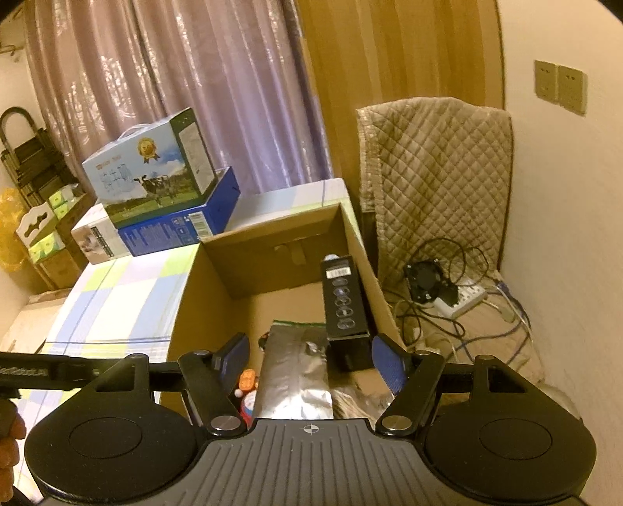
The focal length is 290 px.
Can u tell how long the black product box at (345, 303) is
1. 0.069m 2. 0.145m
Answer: 2
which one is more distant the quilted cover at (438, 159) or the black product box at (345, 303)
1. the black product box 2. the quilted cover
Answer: 2
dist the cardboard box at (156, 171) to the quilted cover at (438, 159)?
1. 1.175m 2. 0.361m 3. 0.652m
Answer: 3
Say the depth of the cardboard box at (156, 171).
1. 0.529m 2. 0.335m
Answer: 1
